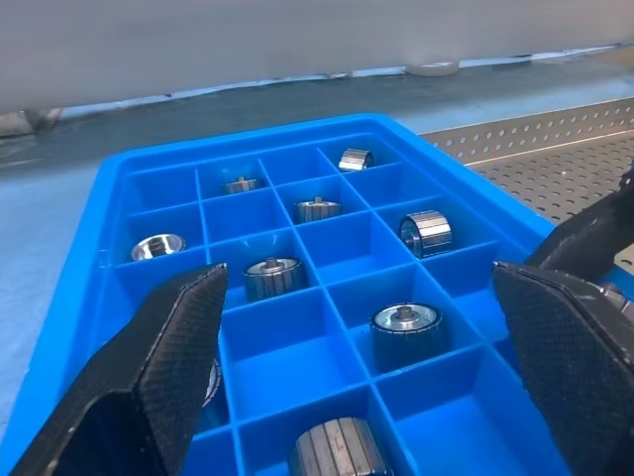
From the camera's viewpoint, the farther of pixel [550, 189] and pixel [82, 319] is pixel [550, 189].
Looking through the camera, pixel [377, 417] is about 15 centimeters away.
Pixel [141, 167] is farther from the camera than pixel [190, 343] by 22 centimeters.
